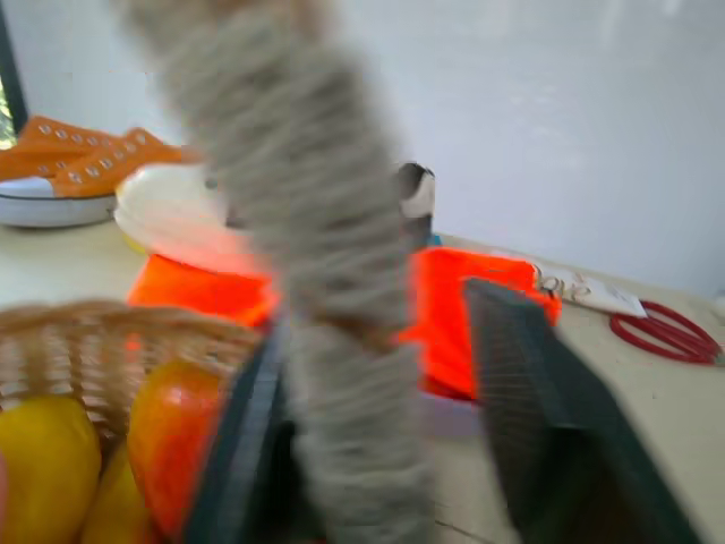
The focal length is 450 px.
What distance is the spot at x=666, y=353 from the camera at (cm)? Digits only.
39.8
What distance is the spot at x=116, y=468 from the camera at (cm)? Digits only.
19.5
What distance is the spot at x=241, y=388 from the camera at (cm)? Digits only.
6.6
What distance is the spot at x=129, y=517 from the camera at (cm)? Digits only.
17.6
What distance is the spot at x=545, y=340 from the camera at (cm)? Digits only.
7.0
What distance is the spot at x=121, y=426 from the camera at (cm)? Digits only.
21.7
